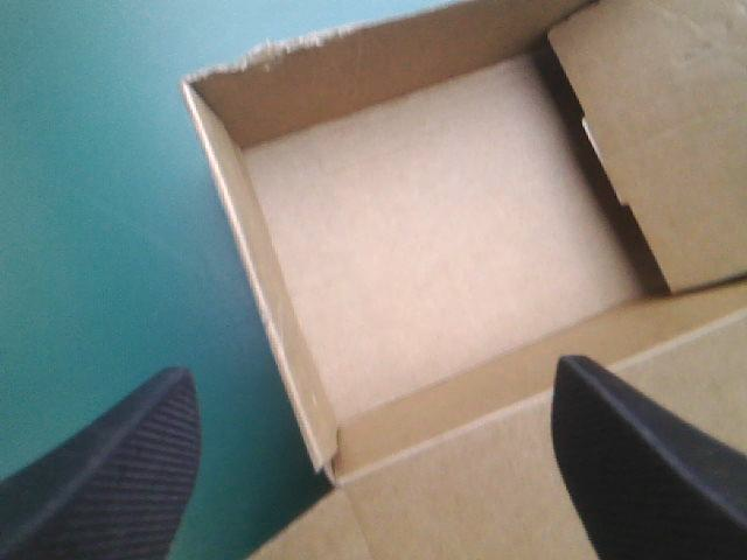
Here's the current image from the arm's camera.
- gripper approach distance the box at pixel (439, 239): 0.229 m
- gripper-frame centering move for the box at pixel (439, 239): right 0.043 m; down 0.046 m
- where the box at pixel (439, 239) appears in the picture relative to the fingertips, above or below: above
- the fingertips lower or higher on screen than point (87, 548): higher
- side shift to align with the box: right 0.043 m
